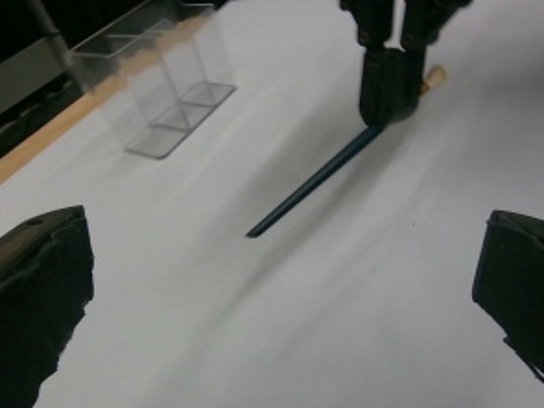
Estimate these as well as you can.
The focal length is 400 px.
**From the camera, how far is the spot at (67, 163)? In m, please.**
0.391 m.

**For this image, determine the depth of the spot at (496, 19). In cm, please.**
41.2 cm.

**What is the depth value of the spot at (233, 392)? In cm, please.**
20.0 cm.

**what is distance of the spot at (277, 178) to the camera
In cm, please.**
31.0 cm.

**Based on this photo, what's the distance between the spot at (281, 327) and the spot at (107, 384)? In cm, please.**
10.1 cm.

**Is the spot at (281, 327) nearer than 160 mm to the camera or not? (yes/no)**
No.

